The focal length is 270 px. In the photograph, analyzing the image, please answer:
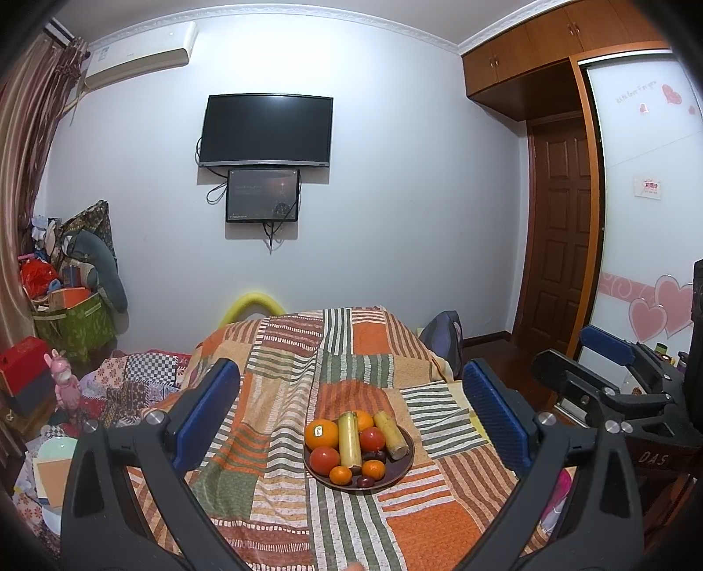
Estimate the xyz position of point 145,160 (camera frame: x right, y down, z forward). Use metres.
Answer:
(-1.187, -0.708, 1.088)

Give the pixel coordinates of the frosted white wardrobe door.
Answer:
(646, 185)

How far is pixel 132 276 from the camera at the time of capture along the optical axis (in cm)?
120.7

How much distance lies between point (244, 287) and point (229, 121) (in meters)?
0.947

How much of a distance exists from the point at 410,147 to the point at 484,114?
0.838m

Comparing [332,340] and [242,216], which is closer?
[332,340]

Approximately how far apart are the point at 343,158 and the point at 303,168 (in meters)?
0.244

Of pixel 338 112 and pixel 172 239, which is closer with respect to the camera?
pixel 172 239

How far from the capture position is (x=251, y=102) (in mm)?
1156

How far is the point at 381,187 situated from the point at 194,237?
44.36 inches

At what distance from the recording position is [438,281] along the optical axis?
1.830 metres

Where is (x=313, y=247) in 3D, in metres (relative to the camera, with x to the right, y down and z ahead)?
(-0.220, -0.208, 1.521)

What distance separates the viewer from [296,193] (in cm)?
135.1

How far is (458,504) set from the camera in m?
0.281

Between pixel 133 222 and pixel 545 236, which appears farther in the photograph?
pixel 545 236

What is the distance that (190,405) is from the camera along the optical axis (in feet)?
0.246

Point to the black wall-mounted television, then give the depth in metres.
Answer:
(266, 131), 1.228 metres

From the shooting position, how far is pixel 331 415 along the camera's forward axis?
1.682ft

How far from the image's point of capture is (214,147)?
1161mm
